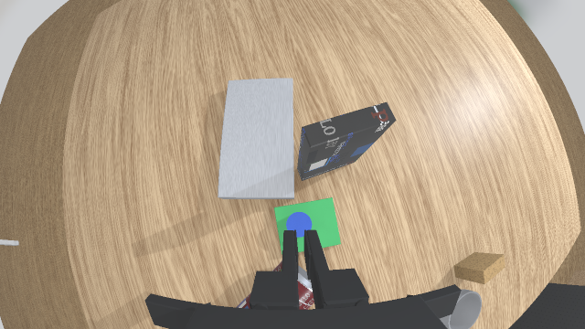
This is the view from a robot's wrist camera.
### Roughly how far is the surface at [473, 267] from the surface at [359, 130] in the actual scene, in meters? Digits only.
0.232

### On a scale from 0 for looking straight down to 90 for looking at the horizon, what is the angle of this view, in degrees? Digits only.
14

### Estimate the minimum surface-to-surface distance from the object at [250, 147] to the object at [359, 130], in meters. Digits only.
0.004

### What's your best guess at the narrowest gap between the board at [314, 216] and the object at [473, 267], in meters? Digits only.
0.168

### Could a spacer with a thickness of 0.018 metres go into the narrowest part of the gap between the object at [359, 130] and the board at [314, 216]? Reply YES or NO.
YES

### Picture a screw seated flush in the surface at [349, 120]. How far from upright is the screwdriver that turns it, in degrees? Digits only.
0

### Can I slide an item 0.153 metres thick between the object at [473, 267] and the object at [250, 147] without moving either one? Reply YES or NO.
YES

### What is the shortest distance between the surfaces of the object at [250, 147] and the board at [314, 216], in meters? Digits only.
0.006

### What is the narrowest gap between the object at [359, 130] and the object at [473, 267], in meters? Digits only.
0.199

